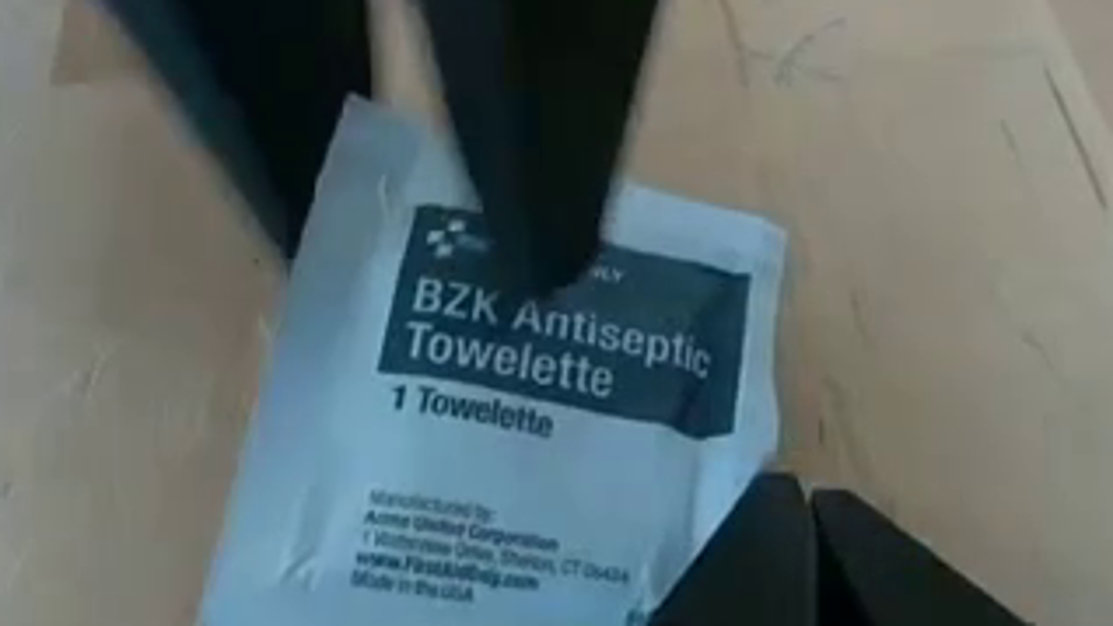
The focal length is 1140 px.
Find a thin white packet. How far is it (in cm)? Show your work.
Pixel: (509, 445)
Opposite edges: (269, 367), (738, 495)
Size in the image = √((738 − 269)² + (495 − 367)²) = 486 px
Actual size ≈ 4.3 cm
Depth = focal length × actual size ÷ size in the image = 1140 × 4.3 ÷ 486 = 10.1 cm
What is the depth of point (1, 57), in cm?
12.4
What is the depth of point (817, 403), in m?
0.106
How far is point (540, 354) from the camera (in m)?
0.104
